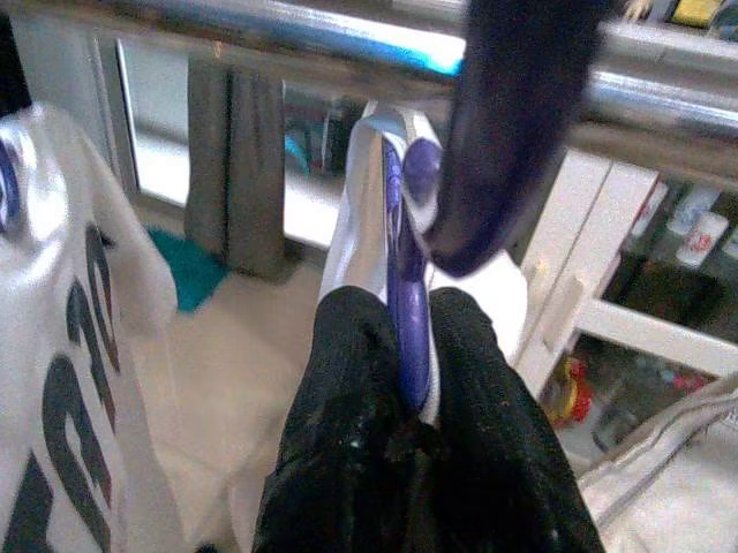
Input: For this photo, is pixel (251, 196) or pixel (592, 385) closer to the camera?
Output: Pixel (592, 385)
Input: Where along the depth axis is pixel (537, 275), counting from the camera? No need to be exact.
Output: 724 mm
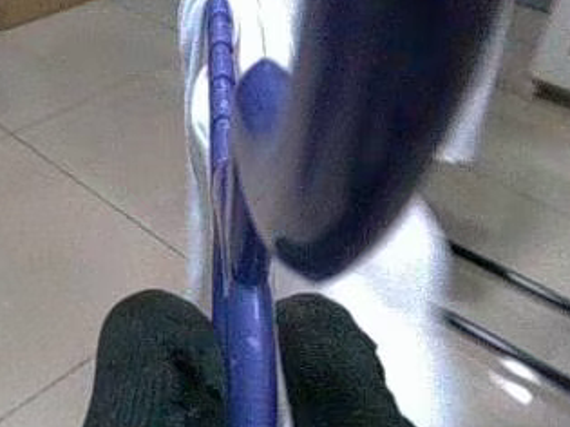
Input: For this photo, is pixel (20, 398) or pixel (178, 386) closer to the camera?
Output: Pixel (178, 386)
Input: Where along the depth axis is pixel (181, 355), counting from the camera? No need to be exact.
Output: 73 mm
